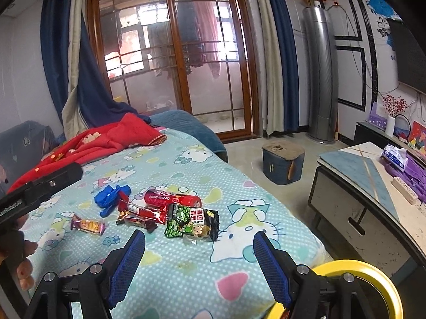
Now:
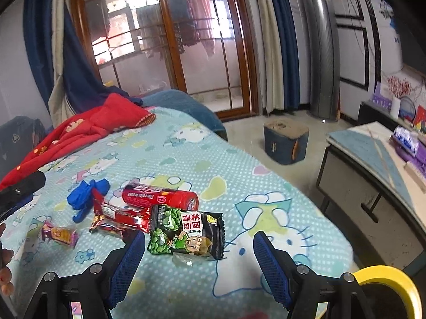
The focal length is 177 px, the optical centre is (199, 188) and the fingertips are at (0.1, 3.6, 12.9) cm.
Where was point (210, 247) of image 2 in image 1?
[209, 232]
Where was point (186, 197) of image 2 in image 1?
[193, 199]
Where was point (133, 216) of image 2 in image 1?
[154, 212]
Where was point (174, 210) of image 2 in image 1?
[185, 207]
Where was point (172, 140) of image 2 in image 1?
[180, 159]
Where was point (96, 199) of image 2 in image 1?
[122, 199]
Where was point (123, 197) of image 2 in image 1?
[145, 198]
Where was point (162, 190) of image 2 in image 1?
[176, 194]
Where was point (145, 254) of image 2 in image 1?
[161, 238]
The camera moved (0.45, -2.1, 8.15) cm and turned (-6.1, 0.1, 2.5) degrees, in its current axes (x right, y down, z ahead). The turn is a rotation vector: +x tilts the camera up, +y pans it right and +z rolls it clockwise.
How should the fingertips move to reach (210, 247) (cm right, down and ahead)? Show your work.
Same point in image 1: (209, 232)
Lens distortion: small
With the camera's turn undone = (209, 232) rotated by (6.1, -0.1, -2.5) degrees = (210, 212)
Shift in y = 212 - 247 = -35 px
Pixels from centre = 212 - 188 = 24 px
Depth = (focal length * move down - pixels from centre * move ahead) / shift = (177 * (-2.1) - 24 * 8.15) / (-35) = (-371.7 - 195.6) / (-35) = -567.3 / (-35) = 16.2 cm
Right of the camera ≈ 1.1 cm
Down from the camera ≈ 5.7 cm
Offset = (right, down, depth) - fingertips = (1.1, 5.7, 16.2) - (0.1, 3.6, 12.9) = (1.0, 2.1, 3.3) cm
Would closing now pinch that exact spot? no
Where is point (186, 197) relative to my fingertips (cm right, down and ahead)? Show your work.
Same point in image 1: (193, 199)
Lens distortion: small
With the camera's turn undone = (193, 199) rotated by (6.1, -0.1, -2.5) degrees = (193, 180)
Shift in y = 180 - 197 = -17 px
Pixels from centre = 180 - 188 = -8 px
Depth = (focal length * move down - pixels from centre * move ahead) / shift = (177 * (-2.1) - (-8) * 8.15) / (-17) = (-371.7 - (-65.2)) / (-17) = -306.5 / (-17) = 18.0 cm
Right of the camera = (x - centre x) * depth / focal length = (186 - 199) * 18.0 / 177 = -1.3 cm
Down from the camera = (y - centre y) * depth / focal length = (197 - 188) * 18.0 / 177 = 0.9 cm
Offset = (right, down, depth) - fingertips = (-1.3, 0.9, 18.0) - (0.1, 3.6, 12.9) = (-1.4, -2.7, 5.1) cm
Would closing now pinch that exact spot? no
